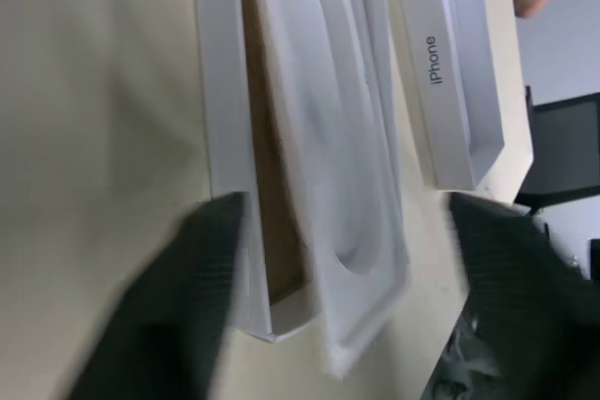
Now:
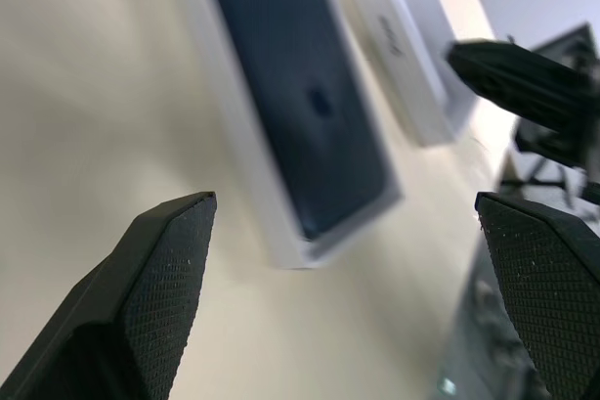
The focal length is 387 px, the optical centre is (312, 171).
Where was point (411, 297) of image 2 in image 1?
[391, 356]
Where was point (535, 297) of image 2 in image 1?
on the gripper
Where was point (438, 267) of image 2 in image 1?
[424, 324]
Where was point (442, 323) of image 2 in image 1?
[415, 387]
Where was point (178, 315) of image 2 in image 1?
on the gripper
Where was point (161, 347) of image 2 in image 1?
on the gripper
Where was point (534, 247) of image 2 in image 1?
on the gripper
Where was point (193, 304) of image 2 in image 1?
on the gripper
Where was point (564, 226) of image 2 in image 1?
on the gripper
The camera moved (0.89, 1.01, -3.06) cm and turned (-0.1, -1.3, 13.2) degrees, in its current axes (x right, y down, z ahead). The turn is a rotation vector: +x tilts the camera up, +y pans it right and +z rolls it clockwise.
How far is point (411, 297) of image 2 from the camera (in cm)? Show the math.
Same point in image 1: (391, 356)
Lens distortion: small
Corrected for the turn = (391, 356) rotated by (0.1, 1.3, -13.2) degrees = (440, 332)
Parallax in y = 332 - 297 = 35 px
Pixels from centre = 332 - 171 = 161 px
Depth = (focal length * move down - pixels from centre * move ahead) / parallax = (387 * 1.01 - 161 * (-3.06)) / 35 = (390.87 - (-492.66)) / 35 = 883.53 / 35 = 25.2 cm
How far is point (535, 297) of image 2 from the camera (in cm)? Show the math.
Same point in image 1: it moves with the camera, so can't triangulate
Estimated depth ~ 7.6 cm
